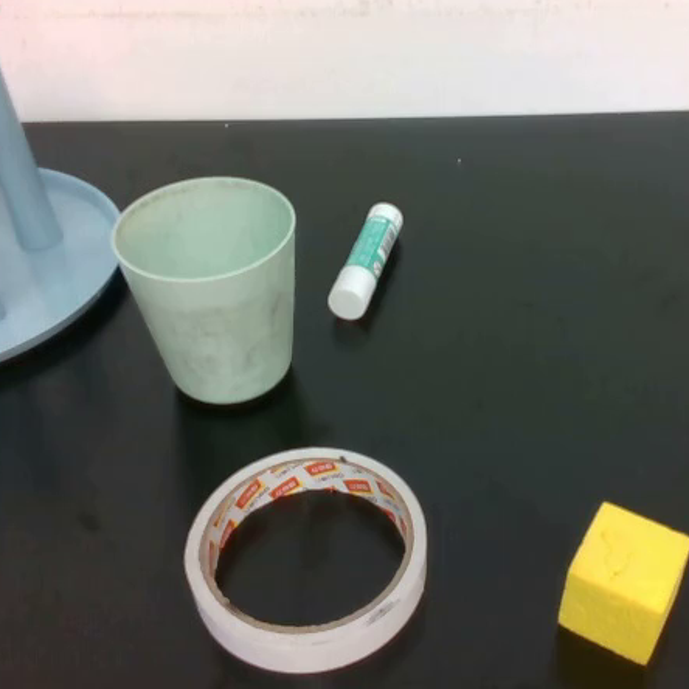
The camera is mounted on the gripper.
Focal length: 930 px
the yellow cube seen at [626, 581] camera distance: 33.5cm
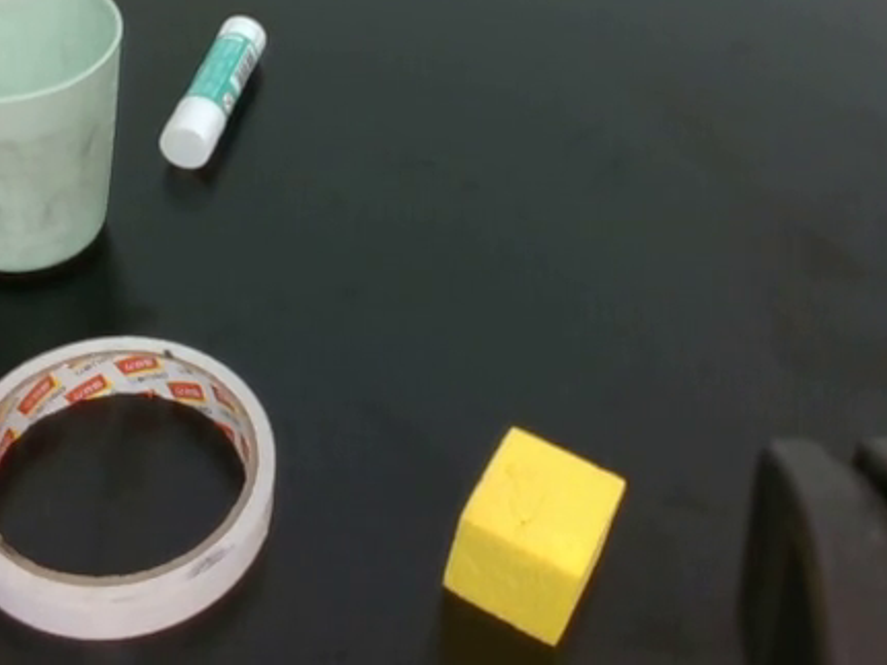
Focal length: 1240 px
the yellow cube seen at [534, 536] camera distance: 33.4cm
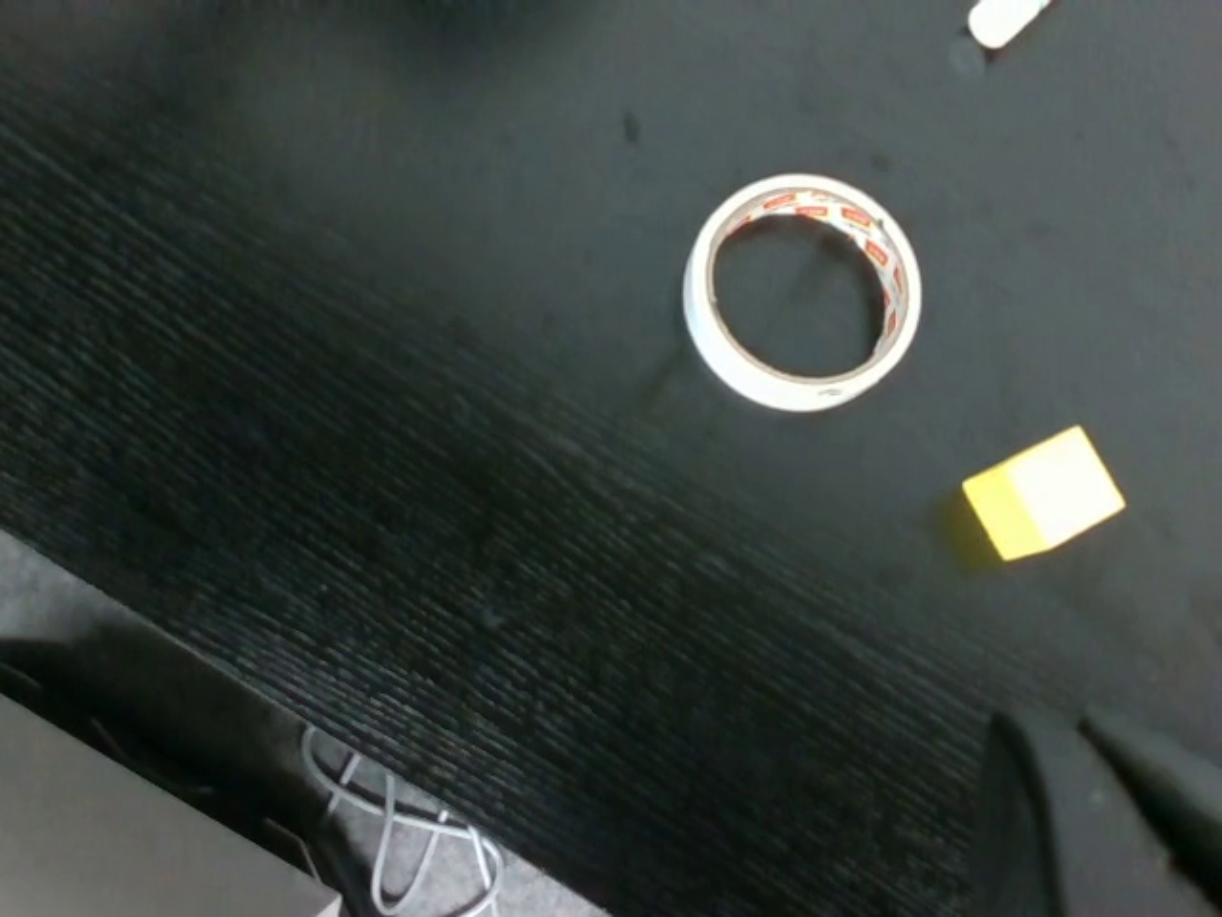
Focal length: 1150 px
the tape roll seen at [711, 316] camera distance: 44.7cm
